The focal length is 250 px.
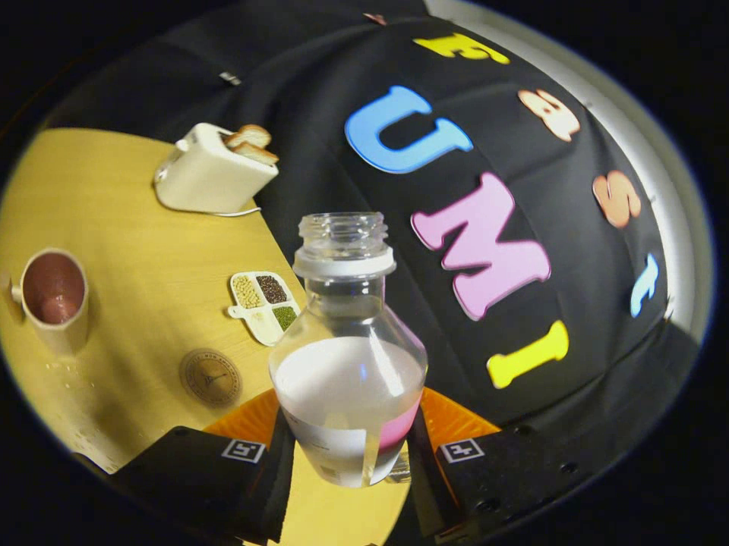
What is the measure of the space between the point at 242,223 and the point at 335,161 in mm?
324

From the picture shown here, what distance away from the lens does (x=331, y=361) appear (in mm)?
79

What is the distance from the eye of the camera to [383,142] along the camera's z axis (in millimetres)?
609

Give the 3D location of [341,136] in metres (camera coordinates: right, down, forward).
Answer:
(-0.064, -0.462, 0.624)

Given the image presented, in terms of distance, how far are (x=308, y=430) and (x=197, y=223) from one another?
1.710 ft

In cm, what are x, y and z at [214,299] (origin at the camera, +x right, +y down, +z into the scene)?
(-24.9, 4.8, 35.9)

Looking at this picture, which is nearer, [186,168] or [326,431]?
[326,431]

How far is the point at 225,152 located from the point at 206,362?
39.0 cm

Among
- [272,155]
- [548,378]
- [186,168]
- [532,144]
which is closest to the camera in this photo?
[186,168]

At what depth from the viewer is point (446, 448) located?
0.063 meters

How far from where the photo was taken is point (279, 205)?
27.22 inches

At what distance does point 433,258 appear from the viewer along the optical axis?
63.8cm

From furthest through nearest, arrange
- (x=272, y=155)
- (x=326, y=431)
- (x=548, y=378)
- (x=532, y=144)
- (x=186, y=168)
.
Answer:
(x=548, y=378)
(x=532, y=144)
(x=272, y=155)
(x=186, y=168)
(x=326, y=431)

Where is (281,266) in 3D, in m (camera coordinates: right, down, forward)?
(-0.210, -0.020, 0.606)

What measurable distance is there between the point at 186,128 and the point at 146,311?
935mm

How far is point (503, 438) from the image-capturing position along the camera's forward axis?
0.061 m

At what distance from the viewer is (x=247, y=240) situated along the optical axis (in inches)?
21.91

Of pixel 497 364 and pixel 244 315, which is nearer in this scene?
pixel 244 315

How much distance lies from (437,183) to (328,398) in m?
0.656

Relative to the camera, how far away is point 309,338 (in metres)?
0.084

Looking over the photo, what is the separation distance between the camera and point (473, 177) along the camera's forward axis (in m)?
0.586

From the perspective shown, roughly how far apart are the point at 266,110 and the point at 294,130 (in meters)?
0.189
